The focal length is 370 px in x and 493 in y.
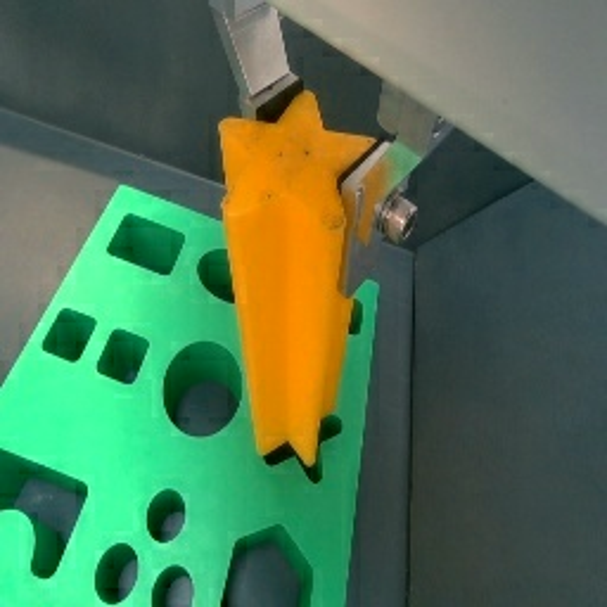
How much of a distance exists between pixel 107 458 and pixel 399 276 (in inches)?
11.40

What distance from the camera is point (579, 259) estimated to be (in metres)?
0.277

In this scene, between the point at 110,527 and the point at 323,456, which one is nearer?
the point at 110,527

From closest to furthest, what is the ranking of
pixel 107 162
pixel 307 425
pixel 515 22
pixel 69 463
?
pixel 515 22 → pixel 307 425 → pixel 69 463 → pixel 107 162

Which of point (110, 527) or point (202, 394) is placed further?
point (202, 394)

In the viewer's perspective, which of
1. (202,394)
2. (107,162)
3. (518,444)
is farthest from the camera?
(107,162)

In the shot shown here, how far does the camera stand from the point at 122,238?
0.995 feet

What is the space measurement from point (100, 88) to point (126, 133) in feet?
0.126

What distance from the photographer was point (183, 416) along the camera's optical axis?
28.2cm

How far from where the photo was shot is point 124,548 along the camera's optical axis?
21.3 cm

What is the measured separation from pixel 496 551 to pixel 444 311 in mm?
156

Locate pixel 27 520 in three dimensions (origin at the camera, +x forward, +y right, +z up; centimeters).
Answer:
(20.3, -14.9, -9.0)

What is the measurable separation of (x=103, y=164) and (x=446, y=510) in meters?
0.403

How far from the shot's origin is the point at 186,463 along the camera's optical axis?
228 millimetres

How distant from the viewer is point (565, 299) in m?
0.272

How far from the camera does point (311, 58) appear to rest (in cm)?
32.7

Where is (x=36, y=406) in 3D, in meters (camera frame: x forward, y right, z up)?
(0.229, -0.162, -0.048)

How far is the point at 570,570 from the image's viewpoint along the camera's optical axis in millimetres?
207

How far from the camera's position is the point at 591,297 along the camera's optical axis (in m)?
0.261

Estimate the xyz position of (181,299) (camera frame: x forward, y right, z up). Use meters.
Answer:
(0.277, -0.086, 0.002)

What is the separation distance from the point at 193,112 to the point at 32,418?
252 mm

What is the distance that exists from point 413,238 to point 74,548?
352mm

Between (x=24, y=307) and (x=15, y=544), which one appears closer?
(x=15, y=544)
